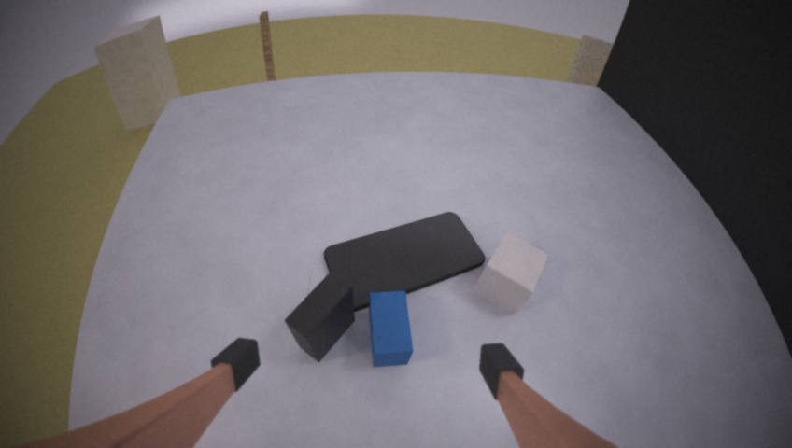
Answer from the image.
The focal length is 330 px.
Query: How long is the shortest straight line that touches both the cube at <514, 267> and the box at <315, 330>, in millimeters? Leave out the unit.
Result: 119
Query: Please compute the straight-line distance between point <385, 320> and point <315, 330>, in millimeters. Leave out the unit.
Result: 58
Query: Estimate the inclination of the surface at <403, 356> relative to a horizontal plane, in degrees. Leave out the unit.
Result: 89
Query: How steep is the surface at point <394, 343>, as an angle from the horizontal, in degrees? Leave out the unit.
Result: 0
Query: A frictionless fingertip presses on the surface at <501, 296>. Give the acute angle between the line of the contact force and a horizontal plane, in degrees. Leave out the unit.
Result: 0
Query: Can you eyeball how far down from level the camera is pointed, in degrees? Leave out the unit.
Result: 51
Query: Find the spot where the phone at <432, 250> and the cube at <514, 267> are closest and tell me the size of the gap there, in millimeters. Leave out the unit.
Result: 4
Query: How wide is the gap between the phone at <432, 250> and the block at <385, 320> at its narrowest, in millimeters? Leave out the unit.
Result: 5
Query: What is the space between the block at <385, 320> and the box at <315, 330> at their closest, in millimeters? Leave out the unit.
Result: 13
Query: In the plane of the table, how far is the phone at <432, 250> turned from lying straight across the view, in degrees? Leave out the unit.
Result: 23
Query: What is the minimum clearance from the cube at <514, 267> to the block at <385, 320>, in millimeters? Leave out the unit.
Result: 75
